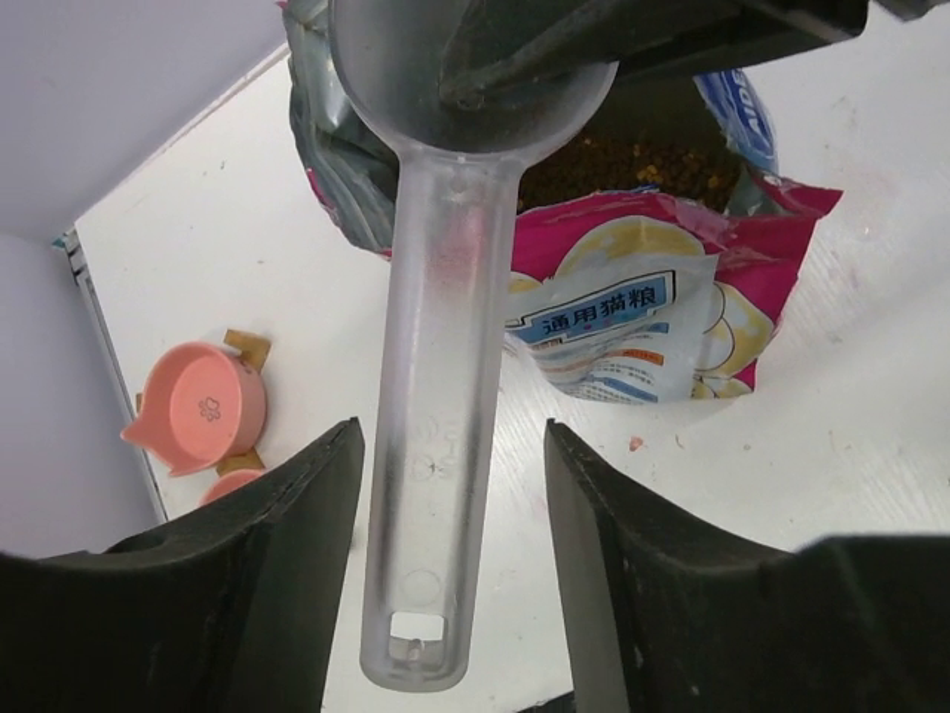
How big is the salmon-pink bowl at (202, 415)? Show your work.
Physical span ≈ 13.1 cm
Opposite edges: (165, 463), (235, 358)
Span in pixels = sqrt((235 - 165)^2 + (463 - 358)^2) = 126 px
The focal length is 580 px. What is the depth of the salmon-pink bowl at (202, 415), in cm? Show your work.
Depth = focal length * physical span / span in pixels = 580 * 13.1 / 126 = 60.3 cm
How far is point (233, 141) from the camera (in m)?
0.657
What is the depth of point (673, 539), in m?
0.078
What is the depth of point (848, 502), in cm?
43.2
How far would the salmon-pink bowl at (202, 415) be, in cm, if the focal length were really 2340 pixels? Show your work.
Depth = focal length * physical span / span in pixels = 2340 * 13.1 / 126 = 243.3 cm
